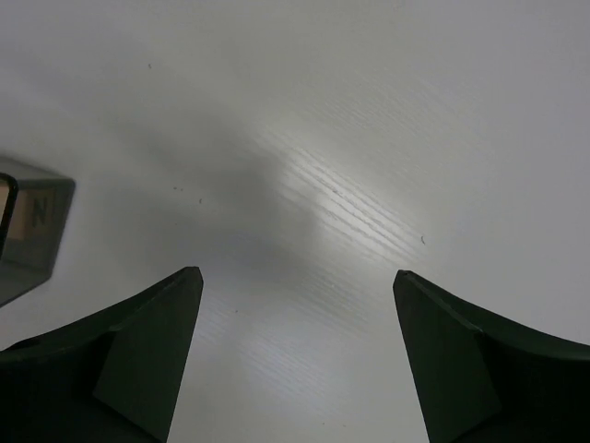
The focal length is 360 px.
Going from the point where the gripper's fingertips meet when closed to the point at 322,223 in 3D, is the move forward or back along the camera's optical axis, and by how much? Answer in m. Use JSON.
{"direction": "forward", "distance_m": 0.105}

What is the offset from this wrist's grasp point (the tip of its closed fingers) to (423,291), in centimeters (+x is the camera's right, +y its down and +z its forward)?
(4.1, -0.1, -3.5)

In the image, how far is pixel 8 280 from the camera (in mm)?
191

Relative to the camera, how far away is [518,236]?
0.269 metres

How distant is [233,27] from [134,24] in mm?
62

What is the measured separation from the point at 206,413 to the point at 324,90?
24.4cm

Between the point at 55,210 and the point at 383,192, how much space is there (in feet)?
0.695

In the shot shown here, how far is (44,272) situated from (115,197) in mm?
65

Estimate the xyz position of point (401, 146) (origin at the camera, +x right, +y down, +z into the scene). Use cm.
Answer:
(6.9, -5.5, 25.2)

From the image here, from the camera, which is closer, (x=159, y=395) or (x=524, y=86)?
(x=159, y=395)

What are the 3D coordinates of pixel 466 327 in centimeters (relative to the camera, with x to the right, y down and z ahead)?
(3.9, 2.4, 8.5)

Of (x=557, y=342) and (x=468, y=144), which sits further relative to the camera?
(x=468, y=144)

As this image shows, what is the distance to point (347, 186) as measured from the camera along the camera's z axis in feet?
0.827

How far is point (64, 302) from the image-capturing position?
24.5cm

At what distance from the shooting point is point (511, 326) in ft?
0.285

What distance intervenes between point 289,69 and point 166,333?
18.9 cm

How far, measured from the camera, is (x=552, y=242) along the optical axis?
272 mm

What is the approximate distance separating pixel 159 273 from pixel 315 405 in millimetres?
151

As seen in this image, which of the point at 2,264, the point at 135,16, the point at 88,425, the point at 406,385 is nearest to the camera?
the point at 88,425

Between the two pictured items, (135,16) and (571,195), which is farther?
(571,195)

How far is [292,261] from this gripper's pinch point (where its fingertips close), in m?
0.107

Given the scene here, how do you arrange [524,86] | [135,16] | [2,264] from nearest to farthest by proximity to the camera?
1. [2,264]
2. [135,16]
3. [524,86]

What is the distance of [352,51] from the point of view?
240 millimetres

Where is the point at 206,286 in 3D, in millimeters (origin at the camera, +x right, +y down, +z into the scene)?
(-67, 42, 253)

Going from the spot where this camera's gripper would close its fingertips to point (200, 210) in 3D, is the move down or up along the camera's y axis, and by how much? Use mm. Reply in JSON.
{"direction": "up", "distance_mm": 32}

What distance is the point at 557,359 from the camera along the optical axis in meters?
0.057

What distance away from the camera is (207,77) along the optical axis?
9.20 inches
